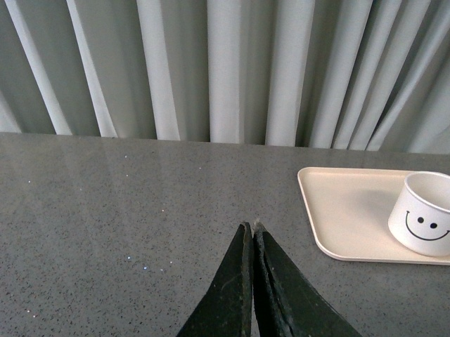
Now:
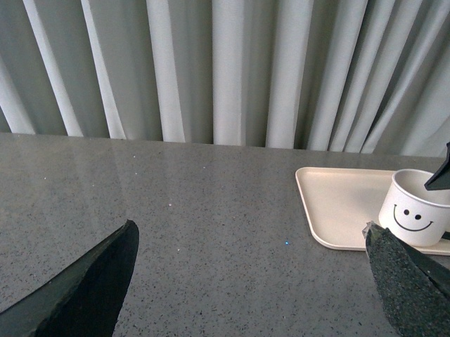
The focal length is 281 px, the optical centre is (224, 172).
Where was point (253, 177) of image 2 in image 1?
[252, 178]
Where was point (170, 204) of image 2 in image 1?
[163, 210]
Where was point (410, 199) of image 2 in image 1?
[424, 205]
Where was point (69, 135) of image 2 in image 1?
[57, 133]
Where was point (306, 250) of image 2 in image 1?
[311, 261]
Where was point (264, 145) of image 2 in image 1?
[263, 142]
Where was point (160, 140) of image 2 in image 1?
[154, 138]
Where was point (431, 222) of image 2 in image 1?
[448, 231]
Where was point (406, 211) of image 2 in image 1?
[420, 219]
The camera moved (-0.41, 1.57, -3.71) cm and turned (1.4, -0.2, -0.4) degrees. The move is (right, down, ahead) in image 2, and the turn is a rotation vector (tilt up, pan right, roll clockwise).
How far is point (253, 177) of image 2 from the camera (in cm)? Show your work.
Same point in image 1: (252, 178)
Lens distortion: small
With the camera's turn undone = (252, 178) rotated by (-1.4, 0.2, 0.4) degrees = (253, 185)
Shift in y = 185 - 177 = 8 px, too small to triangulate
Estimated depth ≈ 57.2 cm
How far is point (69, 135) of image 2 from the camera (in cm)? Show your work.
Same point in image 1: (57, 133)
Lens distortion: small
With the camera's turn undone = (57, 133) rotated by (-1.4, 0.2, 0.4) degrees = (59, 139)
Shift in x = 59 - 69 = -10 px
Pixels from centre = 59 - 224 = -165 px
Depth = (focal length × move right - pixels from centre × move ahead) / shift = (281 × (-0.41) - (-165) × (-3.71)) / (-10) = (-115.21 - 612.15) / (-10) = -727.36 / (-10) = 72.7 cm
